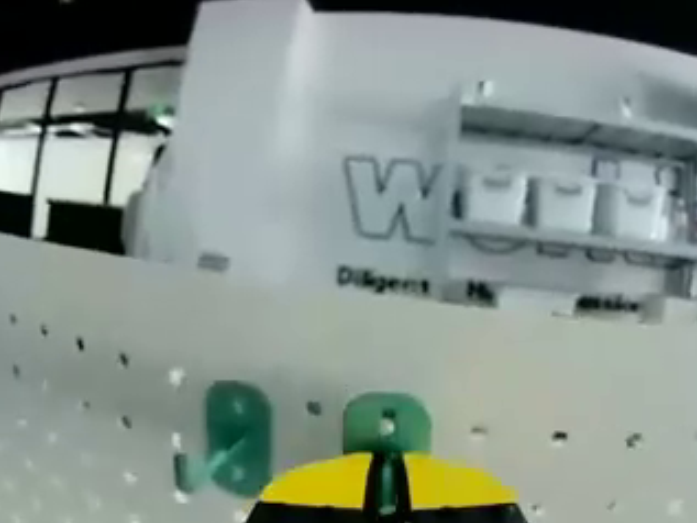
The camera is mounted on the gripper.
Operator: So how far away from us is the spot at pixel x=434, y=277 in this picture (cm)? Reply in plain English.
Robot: The spot at pixel x=434, y=277 has a depth from the camera of 230.4 cm.
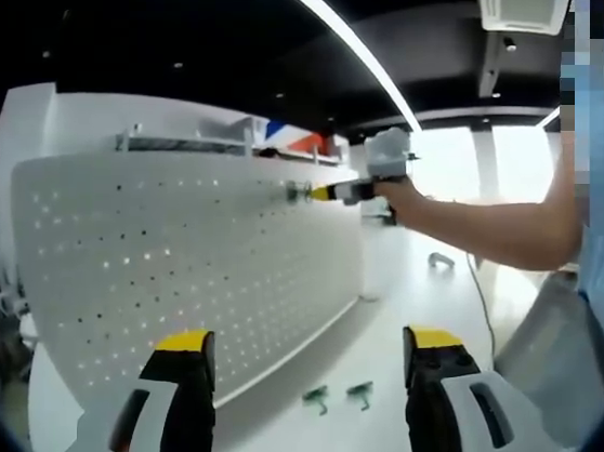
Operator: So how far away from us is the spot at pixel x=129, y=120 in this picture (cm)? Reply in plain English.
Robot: The spot at pixel x=129, y=120 has a depth from the camera of 185.8 cm.
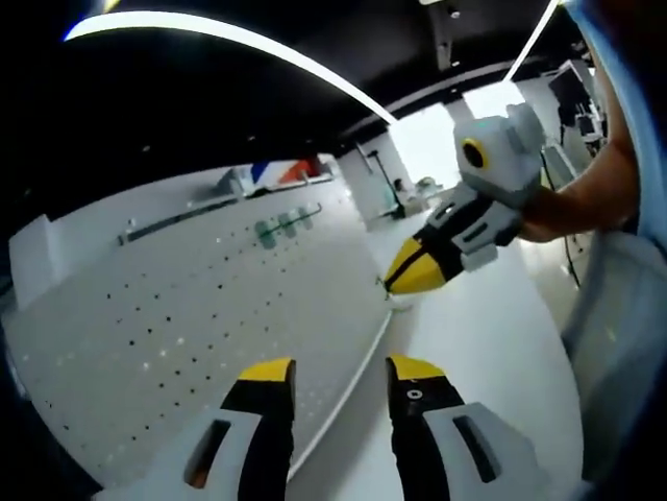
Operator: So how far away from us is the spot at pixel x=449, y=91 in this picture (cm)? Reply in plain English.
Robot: The spot at pixel x=449, y=91 has a depth from the camera of 374.1 cm.
